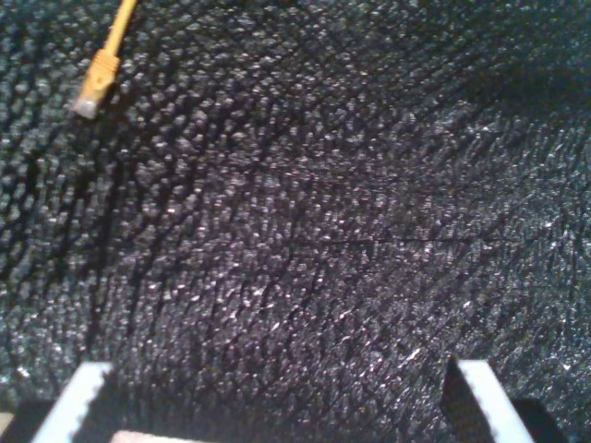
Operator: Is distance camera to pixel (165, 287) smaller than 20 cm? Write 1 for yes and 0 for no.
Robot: 0
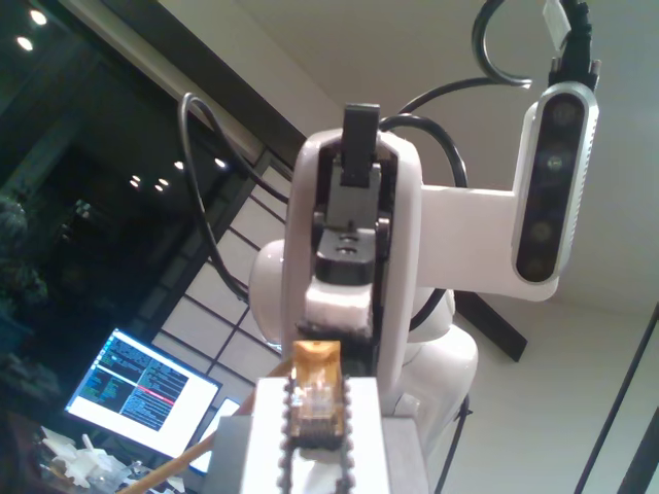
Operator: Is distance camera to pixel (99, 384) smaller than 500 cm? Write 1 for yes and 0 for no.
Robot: 1
